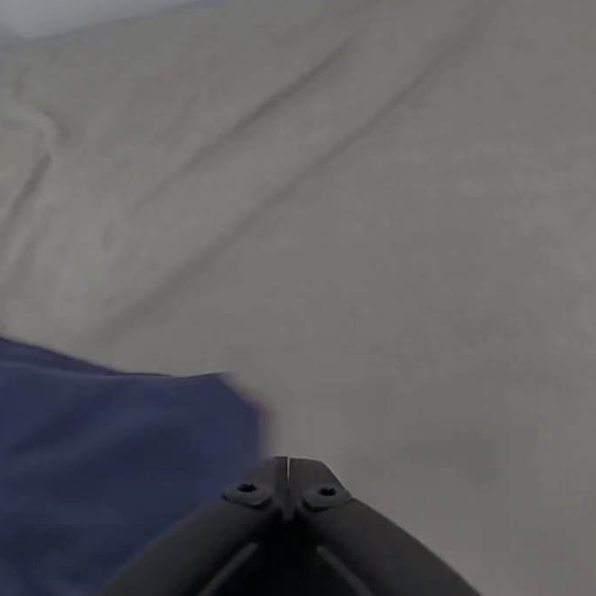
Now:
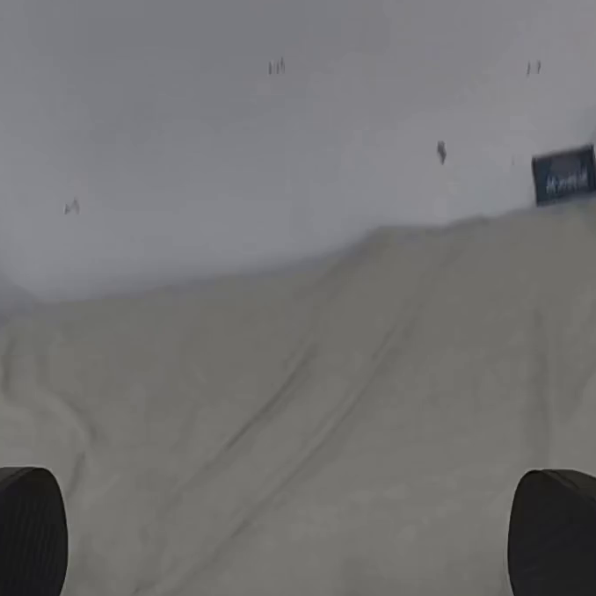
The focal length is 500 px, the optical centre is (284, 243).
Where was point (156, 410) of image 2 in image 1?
[145, 104]
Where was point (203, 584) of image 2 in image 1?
[186, 297]
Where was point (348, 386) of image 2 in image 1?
[396, 75]
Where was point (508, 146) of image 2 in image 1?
out of view
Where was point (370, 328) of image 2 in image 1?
[419, 30]
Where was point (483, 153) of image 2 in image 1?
out of view
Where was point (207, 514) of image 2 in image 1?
[199, 206]
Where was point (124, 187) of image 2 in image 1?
out of view
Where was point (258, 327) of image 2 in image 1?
[277, 29]
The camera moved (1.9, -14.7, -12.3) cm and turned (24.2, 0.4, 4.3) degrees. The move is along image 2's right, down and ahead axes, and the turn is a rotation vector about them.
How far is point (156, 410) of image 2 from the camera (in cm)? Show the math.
Match in image 1: (145, 104)
Lens distortion: too large to triangulate
Depth by eye ≈ 65.7 cm
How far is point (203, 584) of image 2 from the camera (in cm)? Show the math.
Match in image 1: (186, 297)
Lens distortion: too large to triangulate
Depth by eye ≈ 36.6 cm
